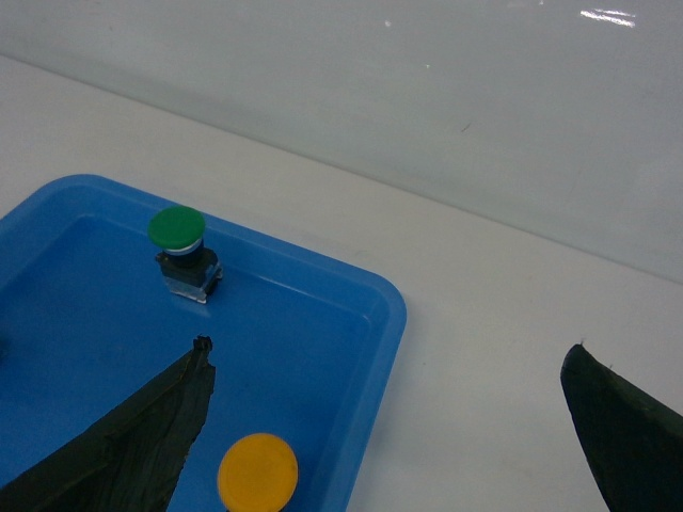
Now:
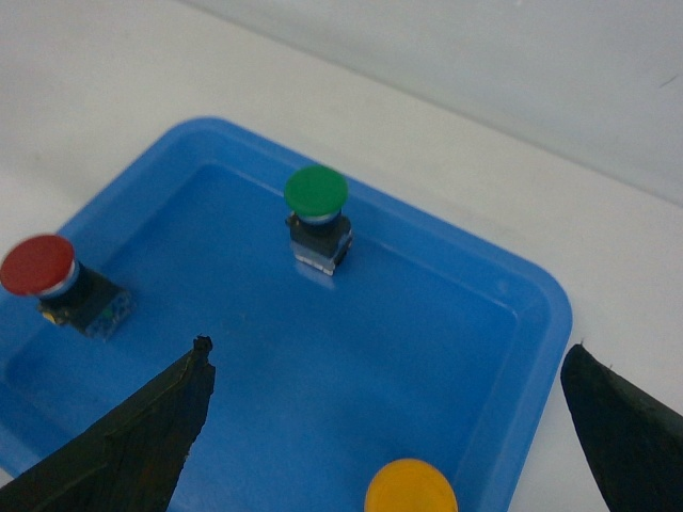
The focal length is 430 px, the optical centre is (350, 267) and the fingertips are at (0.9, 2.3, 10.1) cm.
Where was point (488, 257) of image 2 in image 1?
[339, 273]
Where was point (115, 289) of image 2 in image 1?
out of view
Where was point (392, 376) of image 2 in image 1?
[261, 385]
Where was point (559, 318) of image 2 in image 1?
[396, 315]
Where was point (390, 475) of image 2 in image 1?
[238, 449]
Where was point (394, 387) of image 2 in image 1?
[263, 395]
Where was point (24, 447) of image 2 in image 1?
out of view
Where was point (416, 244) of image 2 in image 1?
[280, 269]
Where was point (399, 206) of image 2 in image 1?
[263, 238]
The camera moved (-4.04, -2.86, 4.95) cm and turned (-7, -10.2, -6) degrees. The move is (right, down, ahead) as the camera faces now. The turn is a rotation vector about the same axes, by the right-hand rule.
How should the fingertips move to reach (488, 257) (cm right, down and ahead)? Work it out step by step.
In image 1: (339, 273)
Lens distortion: small
Corrected for the turn = (339, 273) rotated by (7, 10.2, 6) degrees = (418, 223)
Parallax in x = 418 - 488 = -70 px
Pixels from centre = 418 - 350 = 68 px
Depth = (focal length · move right - pixels from centre · move ahead) / parallax = (430 · (-4.04) - 68 · 4.95) / (-70) = (-1737.2 - 336.6) / (-70) = -2073.8 / (-70) = 29.6 cm
Right of the camera = (x - centre x) · depth / focal length = (488 - 350) · 29.6 / 430 = 9.5 cm
Down from the camera = (y - centre y) · depth / focal length = (257 - 267) · 29.6 / 430 = -0.7 cm
From the fingertips = (right, down, depth) - fingertips = (9.5, -0.7, 29.6) - (0.9, 2.3, 10.1) = (8.6, -3.0, 19.5) cm
If I closed now, would that point be between the fingertips? no
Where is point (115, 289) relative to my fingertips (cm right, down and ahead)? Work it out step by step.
In image 1: out of view, so can't triangulate
Depth by eye ≈ 27.4 cm
Right of the camera = (x - centre x) · depth / focal length = (115 - 350) · 27.4 / 430 = -15.0 cm
Down from the camera = (y - centre y) · depth / focal length = (289 - 267) · 27.4 / 430 = 1.4 cm
From the fingertips = (right, down, depth) - fingertips = (-15.0, 1.4, 27.4) - (0.9, 2.3, 10.1) = (-15.9, -0.9, 17.3) cm
If I closed now, would that point be between the fingertips? no
